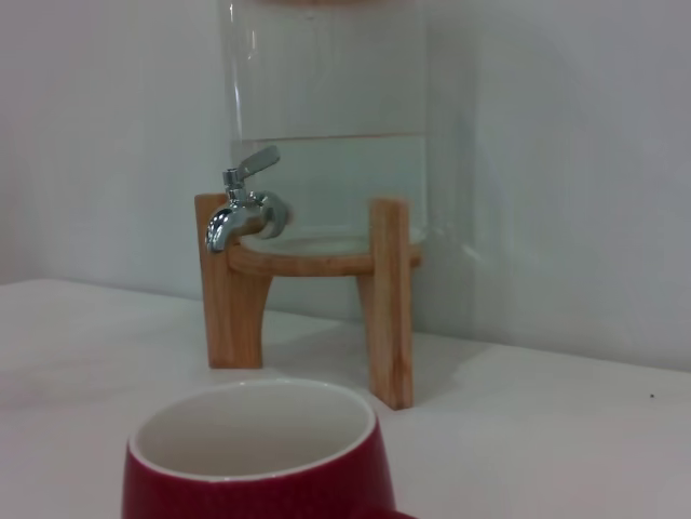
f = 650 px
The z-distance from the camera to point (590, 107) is 51 cm.
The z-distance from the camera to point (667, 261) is 50 cm.
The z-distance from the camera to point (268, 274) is 46 cm.
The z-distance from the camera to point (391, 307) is 43 cm.
